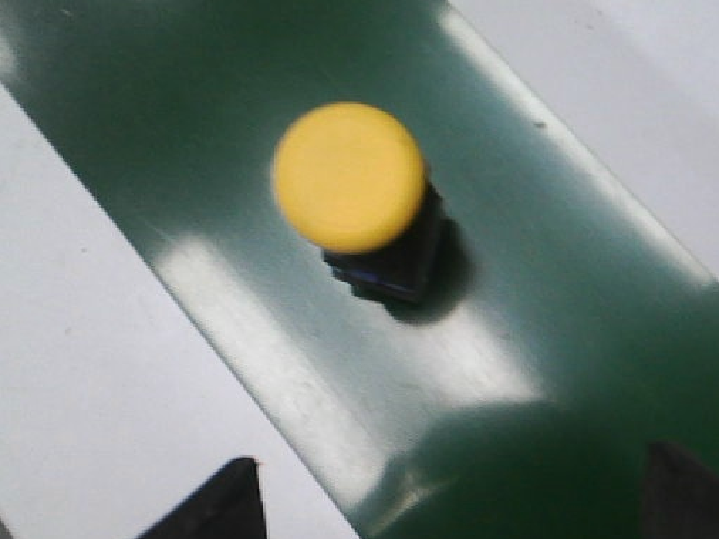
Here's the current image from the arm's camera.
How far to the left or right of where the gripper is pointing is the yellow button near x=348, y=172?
Lining my fingers up with the yellow button near x=348, y=172 takes a sideways move of 2.8 cm left.
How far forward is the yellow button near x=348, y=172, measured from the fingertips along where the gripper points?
The forward offset of the yellow button near x=348, y=172 from the gripper's fingertips along the gripper's axis is 7.5 cm.
